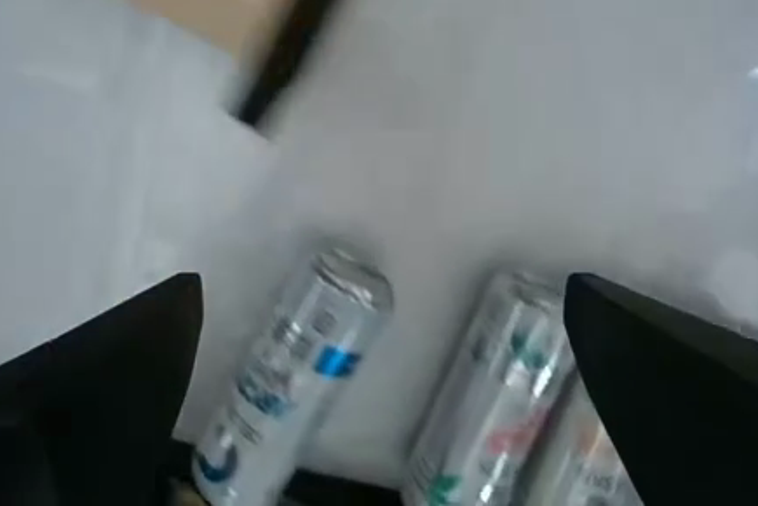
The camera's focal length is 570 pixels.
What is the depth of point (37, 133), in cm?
31.7
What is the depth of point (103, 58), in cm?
30.7
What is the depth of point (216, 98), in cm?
31.2
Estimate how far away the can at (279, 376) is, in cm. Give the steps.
Physical span ~ 5.1 cm
Edge pixels: (248, 357), (330, 408)
Apparent span = sqrt((330 - 248)**2 + (408 - 357)**2) = 97 px
Depth = focal length * physical span / apparent span = 570 * 5.1 / 97 = 30.0 cm
